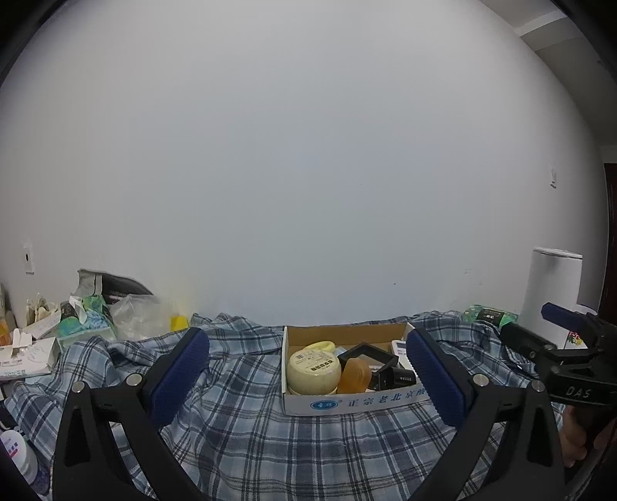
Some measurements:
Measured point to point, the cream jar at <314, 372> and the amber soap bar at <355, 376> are 49 mm apart.
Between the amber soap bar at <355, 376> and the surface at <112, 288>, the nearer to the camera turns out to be the amber soap bar at <355, 376>.
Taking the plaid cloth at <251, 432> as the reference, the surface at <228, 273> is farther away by 260 mm.
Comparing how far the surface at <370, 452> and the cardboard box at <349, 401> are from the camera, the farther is the cardboard box at <349, 401>.
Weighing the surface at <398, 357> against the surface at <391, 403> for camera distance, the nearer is the surface at <391, 403>.
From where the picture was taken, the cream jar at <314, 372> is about 265 mm away.
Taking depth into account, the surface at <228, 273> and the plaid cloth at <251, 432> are 325 mm apart.
